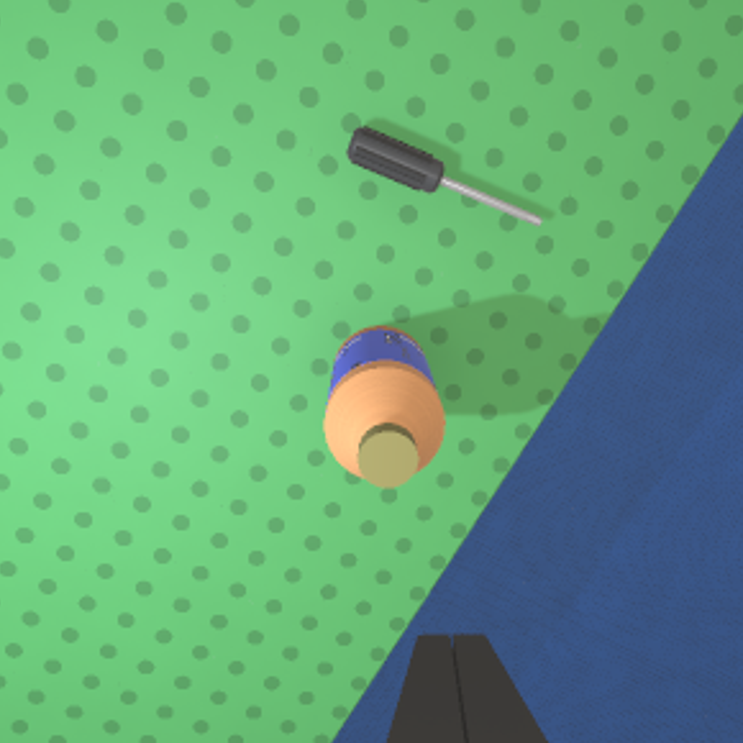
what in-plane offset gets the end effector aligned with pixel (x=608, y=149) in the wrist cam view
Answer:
Right by 13.3 cm, up by 11.8 cm.
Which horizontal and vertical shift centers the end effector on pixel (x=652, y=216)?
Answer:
Right by 16.7 cm, up by 7.3 cm.
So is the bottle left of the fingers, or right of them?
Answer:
Left.
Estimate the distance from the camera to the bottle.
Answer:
37.4 cm.
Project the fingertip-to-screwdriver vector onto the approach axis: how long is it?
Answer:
34.8 cm.
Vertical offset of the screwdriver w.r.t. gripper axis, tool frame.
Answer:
Up by 10.4 cm.
